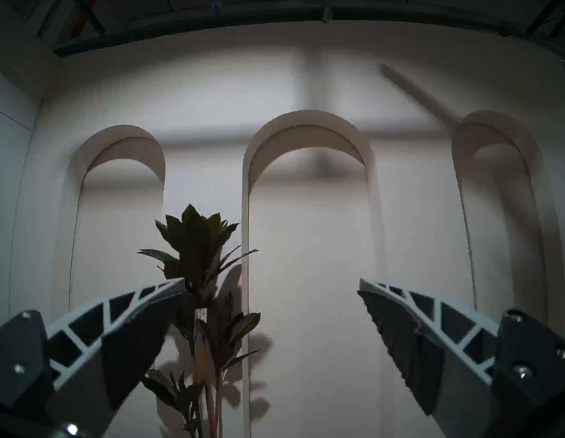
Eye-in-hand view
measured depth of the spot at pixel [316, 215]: 1.65 meters
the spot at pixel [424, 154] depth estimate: 1.51 meters
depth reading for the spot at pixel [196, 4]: 3.15 meters
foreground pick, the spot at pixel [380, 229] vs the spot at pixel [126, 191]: the spot at pixel [380, 229]
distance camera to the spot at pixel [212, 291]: 1.38 meters
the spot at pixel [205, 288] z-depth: 1.38 meters
